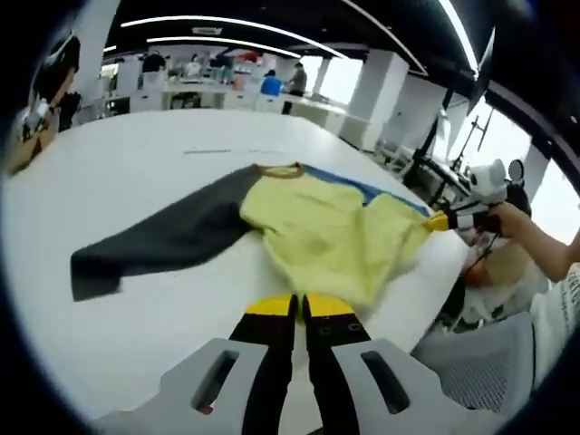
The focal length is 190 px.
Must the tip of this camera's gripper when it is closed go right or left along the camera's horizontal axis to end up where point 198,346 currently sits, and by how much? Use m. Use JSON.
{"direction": "left", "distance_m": 0.092}

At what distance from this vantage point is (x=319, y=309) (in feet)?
0.308

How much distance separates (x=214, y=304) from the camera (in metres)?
0.174

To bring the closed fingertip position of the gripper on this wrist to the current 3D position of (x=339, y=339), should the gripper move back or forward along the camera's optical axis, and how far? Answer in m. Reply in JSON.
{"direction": "back", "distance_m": 0.059}

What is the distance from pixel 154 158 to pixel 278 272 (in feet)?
1.332

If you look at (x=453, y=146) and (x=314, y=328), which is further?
(x=453, y=146)

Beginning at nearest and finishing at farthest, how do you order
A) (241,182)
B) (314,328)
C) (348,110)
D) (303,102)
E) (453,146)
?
(314,328) → (241,182) → (303,102) → (453,146) → (348,110)

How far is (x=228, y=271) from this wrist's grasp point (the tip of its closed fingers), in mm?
122

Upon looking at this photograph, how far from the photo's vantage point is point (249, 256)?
24.0cm

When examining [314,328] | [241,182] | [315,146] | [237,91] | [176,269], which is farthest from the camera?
[237,91]

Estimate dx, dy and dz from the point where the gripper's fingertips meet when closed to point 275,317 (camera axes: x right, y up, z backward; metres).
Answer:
(-0.009, 0.000, 0.041)

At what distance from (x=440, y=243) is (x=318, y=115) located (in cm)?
301.6

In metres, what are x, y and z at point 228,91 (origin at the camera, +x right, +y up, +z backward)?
(-0.824, 1.440, -1.844)

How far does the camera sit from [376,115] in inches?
137.72

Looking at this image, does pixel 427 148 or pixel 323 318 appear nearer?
pixel 323 318

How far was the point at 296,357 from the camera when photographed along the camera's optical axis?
0.503 ft

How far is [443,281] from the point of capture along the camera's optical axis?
30.0cm

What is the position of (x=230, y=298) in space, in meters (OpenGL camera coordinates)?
(-0.074, -0.093, -0.187)

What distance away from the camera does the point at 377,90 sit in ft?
10.556

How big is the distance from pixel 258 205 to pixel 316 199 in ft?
0.387

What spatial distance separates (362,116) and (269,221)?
4.270 meters

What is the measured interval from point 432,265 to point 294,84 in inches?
164.74

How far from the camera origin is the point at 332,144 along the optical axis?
2.642 feet

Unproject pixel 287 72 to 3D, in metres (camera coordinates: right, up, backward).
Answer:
(-0.331, 4.401, -4.855)

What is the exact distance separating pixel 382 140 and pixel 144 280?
144.10 inches

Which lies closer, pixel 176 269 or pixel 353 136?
pixel 176 269

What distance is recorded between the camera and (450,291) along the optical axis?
0.283 meters
